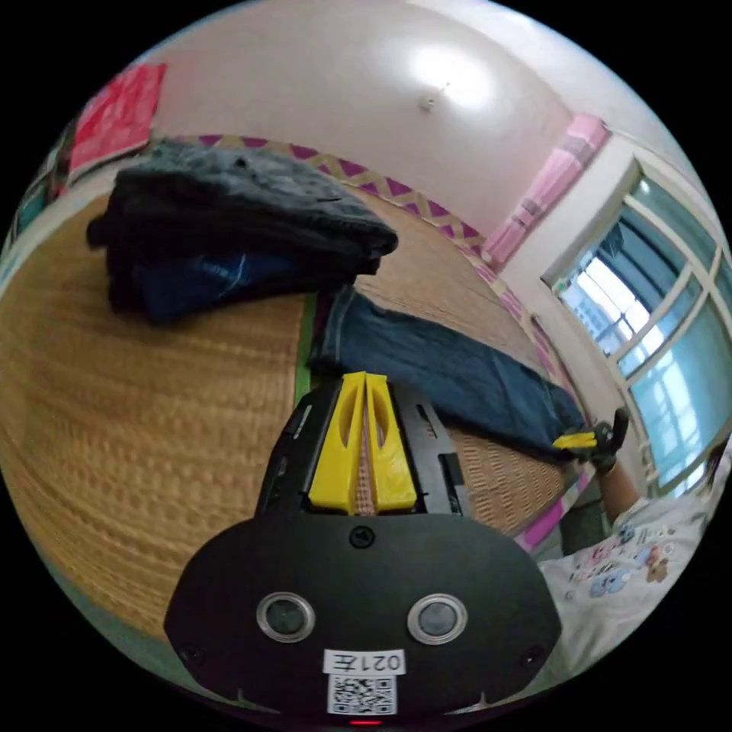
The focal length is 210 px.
When you look at this photo, can you tell me which of the two, point (242, 505) or point (198, 294), is positioned farther away from the camera that took it?

Point (198, 294)

Of point (488, 350) and point (186, 303), which is a longer way from the camera?

Point (488, 350)

Estimate depth: point (240, 447).

15.8 cm

Find the depth of point (547, 336).

122.2 cm

how far is point (186, 303) from point (547, 336) in real life

181.2 cm

depth of point (287, 282)

26.3 cm

